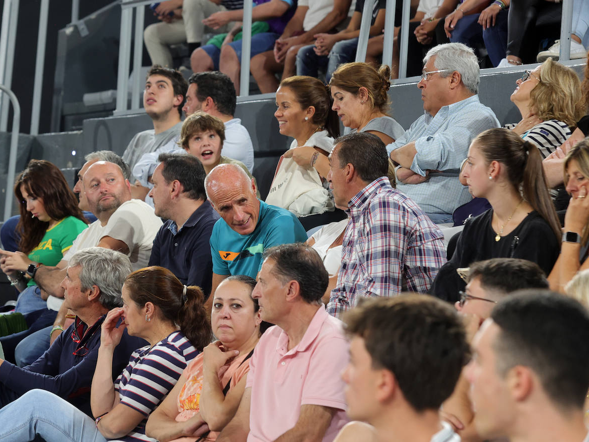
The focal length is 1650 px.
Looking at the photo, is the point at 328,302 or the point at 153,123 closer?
the point at 328,302

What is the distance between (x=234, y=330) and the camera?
5416mm

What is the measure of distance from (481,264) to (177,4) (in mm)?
8932

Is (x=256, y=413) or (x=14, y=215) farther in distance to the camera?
(x=14, y=215)

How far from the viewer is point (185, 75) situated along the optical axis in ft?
43.4

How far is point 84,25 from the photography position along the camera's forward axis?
545 inches

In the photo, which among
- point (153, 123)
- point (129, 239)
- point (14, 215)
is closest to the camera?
point (129, 239)

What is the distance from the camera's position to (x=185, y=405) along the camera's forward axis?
216 inches

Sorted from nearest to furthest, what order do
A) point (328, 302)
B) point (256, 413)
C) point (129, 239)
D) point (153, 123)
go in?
point (256, 413) → point (328, 302) → point (129, 239) → point (153, 123)

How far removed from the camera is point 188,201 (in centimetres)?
758

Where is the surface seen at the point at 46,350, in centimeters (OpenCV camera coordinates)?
(-112, 59, 747)

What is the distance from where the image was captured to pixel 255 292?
506cm

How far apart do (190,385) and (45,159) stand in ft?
24.7

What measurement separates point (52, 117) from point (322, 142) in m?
6.42

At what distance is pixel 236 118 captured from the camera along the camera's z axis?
377 inches

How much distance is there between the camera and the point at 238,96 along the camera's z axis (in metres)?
11.0

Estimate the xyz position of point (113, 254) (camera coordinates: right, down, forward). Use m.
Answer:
(-0.77, 0.14, 7.02)

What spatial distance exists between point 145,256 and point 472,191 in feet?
10.7

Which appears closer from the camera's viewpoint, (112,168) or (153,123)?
(112,168)

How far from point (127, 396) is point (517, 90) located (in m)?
2.52

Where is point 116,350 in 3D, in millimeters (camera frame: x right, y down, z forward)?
(-693, 504, 6408)

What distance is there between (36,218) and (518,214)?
4.63 m

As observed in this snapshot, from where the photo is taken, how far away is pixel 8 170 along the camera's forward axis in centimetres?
1272
